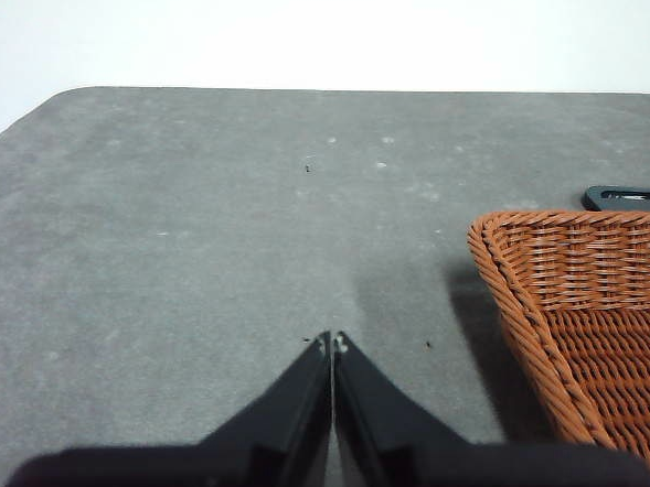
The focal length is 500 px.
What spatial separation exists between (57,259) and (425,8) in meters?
0.564

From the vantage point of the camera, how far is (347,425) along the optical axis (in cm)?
10.0

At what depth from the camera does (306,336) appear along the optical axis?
303 mm

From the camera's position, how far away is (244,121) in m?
0.614

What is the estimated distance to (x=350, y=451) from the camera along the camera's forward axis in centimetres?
9.9

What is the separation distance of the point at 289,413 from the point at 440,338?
9.08 inches

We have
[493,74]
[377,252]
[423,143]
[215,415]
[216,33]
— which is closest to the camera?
[215,415]

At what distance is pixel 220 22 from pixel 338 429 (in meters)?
0.668

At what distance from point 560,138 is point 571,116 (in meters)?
0.092

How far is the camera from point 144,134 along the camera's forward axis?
22.29 inches

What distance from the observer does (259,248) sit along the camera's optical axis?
382mm

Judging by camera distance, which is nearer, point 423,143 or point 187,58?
point 423,143

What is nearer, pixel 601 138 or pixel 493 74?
pixel 601 138

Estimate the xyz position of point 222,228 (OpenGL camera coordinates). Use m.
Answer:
(-0.082, 0.012, -0.403)

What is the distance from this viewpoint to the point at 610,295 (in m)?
0.312

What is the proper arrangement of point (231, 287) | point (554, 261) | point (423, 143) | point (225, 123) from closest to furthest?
point (554, 261) < point (231, 287) < point (423, 143) < point (225, 123)

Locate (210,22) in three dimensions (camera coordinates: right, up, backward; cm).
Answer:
(-15.2, 29.4, -67.2)

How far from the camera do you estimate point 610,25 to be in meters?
0.707

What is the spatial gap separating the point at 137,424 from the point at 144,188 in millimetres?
260

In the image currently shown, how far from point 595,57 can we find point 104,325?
0.749 meters

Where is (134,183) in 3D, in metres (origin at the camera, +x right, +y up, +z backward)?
(-0.175, 0.055, -0.465)

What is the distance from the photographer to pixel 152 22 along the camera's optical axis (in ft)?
2.190

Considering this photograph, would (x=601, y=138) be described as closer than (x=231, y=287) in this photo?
No
